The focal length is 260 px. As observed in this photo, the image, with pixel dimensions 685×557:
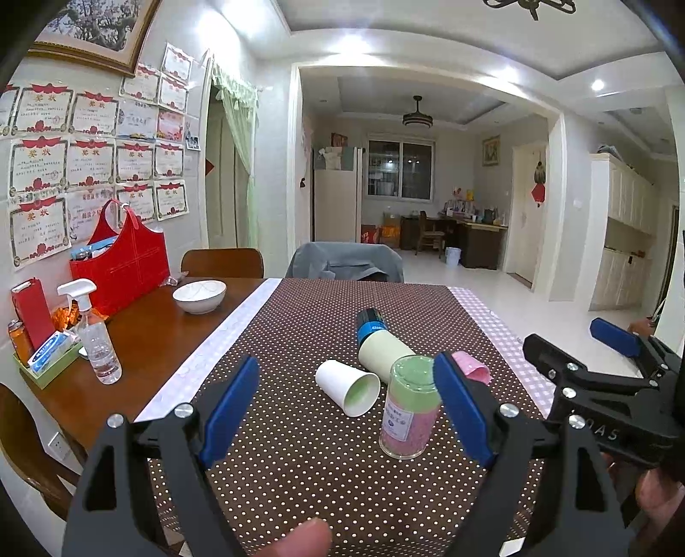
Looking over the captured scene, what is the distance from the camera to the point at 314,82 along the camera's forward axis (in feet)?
8.487

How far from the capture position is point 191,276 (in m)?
1.080

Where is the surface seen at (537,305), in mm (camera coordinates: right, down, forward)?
(2312, 223, 2530)

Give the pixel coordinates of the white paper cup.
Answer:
(349,388)

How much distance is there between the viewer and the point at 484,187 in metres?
4.243

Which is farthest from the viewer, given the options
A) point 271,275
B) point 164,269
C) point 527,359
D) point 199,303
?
point 271,275

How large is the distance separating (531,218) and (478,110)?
194.6 centimetres

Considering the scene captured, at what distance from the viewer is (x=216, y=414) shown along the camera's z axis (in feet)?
0.239

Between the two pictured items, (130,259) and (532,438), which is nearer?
(532,438)

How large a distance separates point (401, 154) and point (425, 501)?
5.462 m

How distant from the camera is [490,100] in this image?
2.644 metres

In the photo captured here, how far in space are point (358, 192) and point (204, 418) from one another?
408.2 cm

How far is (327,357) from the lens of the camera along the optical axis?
51.5cm

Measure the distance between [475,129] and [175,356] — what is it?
5.564 metres

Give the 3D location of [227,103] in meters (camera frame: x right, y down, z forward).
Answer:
(-0.865, -1.352, 1.452)

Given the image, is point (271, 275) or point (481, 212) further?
point (481, 212)

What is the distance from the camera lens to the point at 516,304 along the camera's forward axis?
8.328 feet

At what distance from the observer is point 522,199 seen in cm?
330.9
